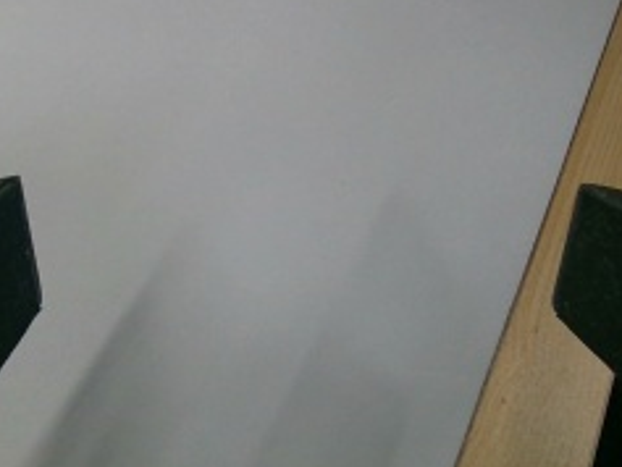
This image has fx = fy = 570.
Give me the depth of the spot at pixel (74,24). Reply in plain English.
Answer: The camera is 16.6 centimeters from the spot at pixel (74,24).
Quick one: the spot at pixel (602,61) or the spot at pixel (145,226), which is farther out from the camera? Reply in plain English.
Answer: It's the spot at pixel (602,61).
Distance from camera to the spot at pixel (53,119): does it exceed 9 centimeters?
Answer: Yes.
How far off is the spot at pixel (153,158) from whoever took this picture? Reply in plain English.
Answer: The camera is 14.7 centimeters from the spot at pixel (153,158).
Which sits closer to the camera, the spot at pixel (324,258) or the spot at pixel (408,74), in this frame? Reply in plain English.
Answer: That would be the spot at pixel (324,258).
